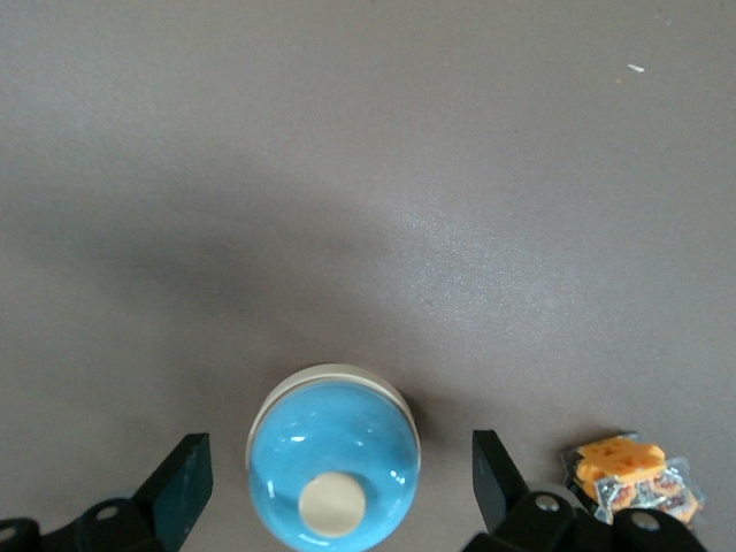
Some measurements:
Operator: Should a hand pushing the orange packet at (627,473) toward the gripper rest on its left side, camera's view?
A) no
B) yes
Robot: A
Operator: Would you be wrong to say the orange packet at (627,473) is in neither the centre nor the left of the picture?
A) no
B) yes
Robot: A
